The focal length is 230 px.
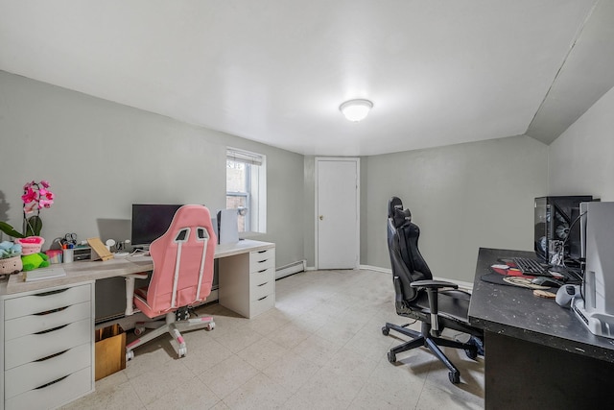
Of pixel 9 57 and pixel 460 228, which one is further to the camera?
pixel 460 228

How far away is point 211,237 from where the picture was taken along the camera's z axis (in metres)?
1.96

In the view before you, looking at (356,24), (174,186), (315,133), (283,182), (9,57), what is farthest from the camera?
(283,182)

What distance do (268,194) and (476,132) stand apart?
119 inches

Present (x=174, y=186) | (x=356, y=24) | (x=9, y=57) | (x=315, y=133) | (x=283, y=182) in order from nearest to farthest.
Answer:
1. (x=356, y=24)
2. (x=9, y=57)
3. (x=174, y=186)
4. (x=315, y=133)
5. (x=283, y=182)

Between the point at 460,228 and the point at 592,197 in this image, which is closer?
the point at 592,197

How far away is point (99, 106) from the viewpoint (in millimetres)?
2127

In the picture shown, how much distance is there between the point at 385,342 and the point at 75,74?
10.9 ft

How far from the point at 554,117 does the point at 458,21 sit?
193 cm

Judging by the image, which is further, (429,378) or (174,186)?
(174,186)

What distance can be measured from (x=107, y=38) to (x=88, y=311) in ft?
5.69

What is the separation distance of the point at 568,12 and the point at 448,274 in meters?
3.42

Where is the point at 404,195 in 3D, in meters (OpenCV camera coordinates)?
(1.72, -0.17, 4.09)

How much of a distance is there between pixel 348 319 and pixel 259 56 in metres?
2.56

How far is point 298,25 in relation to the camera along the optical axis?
1256mm

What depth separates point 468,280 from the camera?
3.51 metres

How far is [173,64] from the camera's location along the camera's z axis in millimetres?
1622

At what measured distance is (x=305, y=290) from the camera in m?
3.40

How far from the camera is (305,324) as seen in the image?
8.00 ft

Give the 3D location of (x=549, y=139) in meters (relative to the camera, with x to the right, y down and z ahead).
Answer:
(2.92, -0.79, 2.80)

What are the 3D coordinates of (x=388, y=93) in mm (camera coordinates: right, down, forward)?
(699, -960, 2002)

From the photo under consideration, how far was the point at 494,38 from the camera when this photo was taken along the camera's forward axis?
1330mm

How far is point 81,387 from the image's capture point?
1506 millimetres
